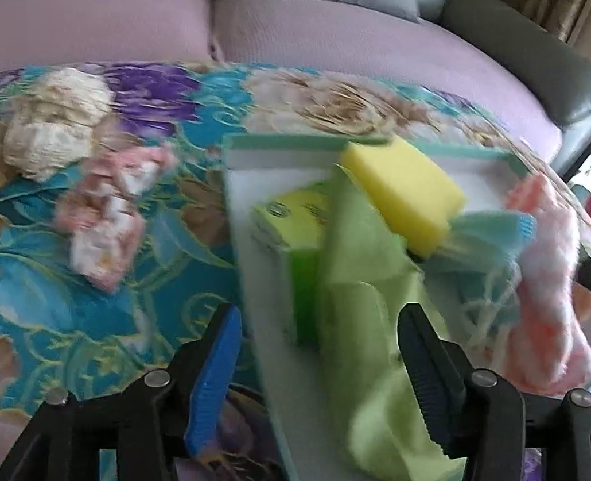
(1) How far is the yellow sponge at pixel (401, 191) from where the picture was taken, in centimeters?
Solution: 18.9 centimeters
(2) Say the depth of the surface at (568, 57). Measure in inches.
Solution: 24.8 inches
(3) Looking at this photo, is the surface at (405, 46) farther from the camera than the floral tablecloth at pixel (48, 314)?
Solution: yep
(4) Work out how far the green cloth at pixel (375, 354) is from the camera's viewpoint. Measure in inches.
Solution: 5.4 inches
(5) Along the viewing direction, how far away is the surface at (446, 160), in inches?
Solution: 11.6 inches
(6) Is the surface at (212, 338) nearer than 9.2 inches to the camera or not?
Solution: yep
